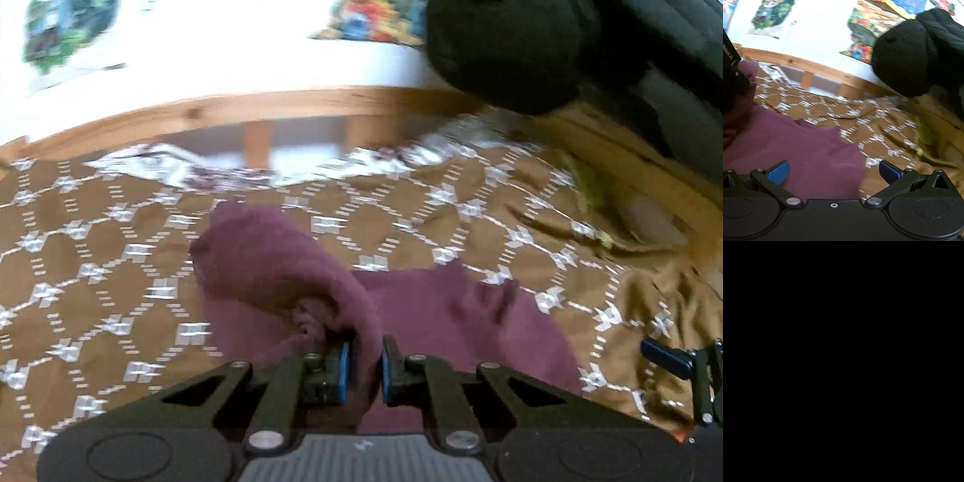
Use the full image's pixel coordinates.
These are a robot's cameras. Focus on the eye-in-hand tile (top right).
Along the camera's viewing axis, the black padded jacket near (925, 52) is 12.5 in out.
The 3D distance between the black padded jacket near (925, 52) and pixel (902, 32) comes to 3.9 in.
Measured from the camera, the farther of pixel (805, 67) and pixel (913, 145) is pixel (805, 67).
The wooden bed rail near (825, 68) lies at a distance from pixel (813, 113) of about 11.9 in.
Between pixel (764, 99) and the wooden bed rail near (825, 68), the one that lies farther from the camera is the wooden bed rail near (825, 68).
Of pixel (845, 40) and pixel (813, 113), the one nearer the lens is pixel (813, 113).
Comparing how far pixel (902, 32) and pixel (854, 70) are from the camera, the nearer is pixel (902, 32).
